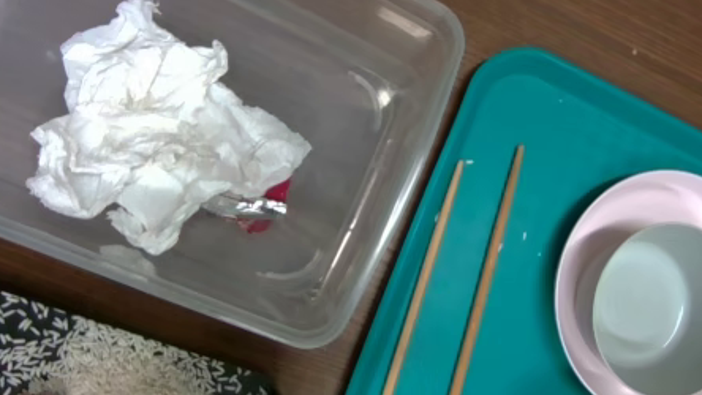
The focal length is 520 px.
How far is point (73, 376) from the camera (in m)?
0.304
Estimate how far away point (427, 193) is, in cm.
34.7
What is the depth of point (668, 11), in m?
0.404
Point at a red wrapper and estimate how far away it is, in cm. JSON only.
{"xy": [271, 199], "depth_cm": 29.3}
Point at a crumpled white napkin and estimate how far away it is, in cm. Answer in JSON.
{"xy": [158, 124], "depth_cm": 27.0}
